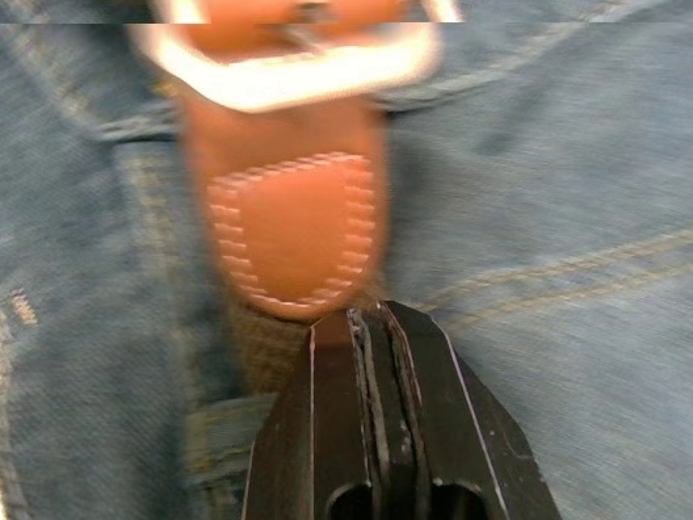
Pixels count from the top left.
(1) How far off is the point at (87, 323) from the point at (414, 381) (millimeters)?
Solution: 67
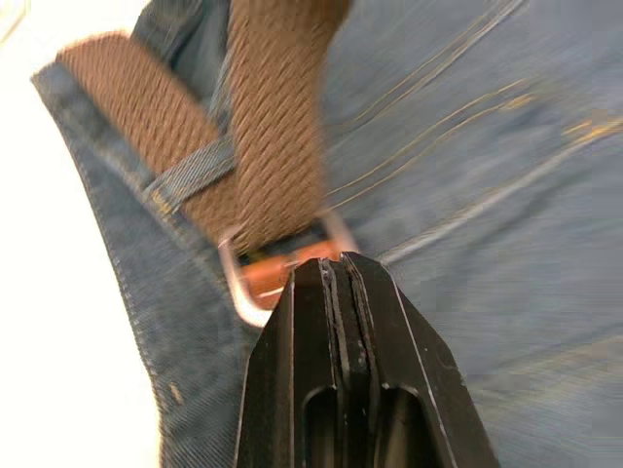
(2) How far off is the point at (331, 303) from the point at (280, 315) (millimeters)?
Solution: 9
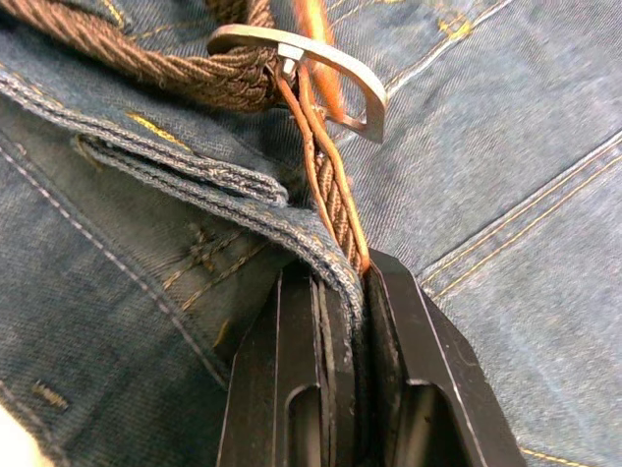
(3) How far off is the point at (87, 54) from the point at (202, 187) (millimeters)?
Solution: 45
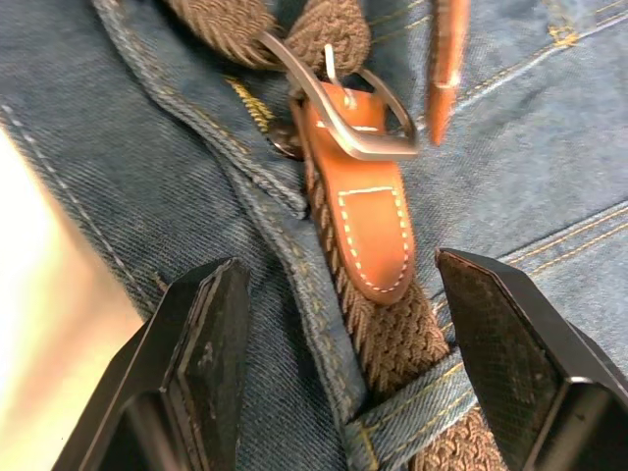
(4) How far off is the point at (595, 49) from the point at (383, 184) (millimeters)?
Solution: 141
